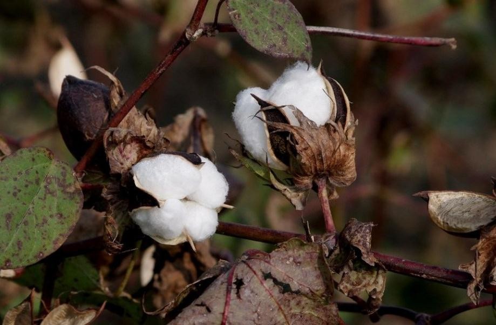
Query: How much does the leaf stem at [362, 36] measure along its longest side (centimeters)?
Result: 11.7 cm
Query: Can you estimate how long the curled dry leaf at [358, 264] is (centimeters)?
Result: 4.0 cm
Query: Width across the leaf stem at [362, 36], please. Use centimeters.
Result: 0.3 cm
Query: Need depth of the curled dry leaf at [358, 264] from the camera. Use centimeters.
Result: 47.1 cm
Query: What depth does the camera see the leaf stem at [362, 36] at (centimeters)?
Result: 49.5 cm
